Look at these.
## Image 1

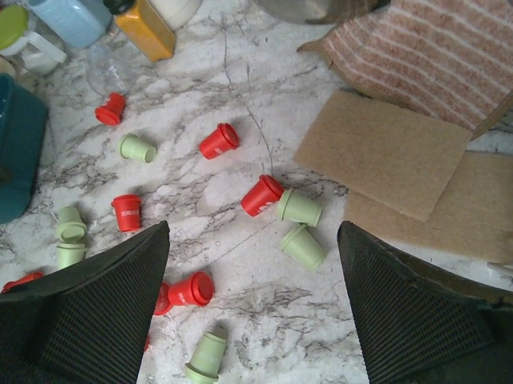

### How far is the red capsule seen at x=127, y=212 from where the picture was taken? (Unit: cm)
38.9

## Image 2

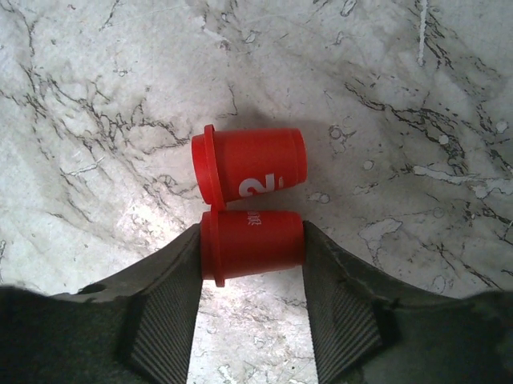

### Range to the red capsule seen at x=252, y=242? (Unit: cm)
12.7

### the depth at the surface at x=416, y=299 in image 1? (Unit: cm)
7.9

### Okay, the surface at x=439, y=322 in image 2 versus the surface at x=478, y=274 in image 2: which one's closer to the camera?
surface at x=439, y=322 in image 2

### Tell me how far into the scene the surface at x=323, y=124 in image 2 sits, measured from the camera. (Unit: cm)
14.3

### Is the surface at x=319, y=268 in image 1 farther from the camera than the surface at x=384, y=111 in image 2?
Yes.

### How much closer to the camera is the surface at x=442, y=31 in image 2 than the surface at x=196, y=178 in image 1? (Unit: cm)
27.2

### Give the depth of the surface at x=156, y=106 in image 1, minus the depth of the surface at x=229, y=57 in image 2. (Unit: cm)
31.8

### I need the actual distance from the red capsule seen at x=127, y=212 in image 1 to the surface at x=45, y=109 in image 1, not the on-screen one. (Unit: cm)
29.4

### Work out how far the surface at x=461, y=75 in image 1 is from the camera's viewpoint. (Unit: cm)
28.8

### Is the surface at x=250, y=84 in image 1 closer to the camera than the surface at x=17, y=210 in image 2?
No.

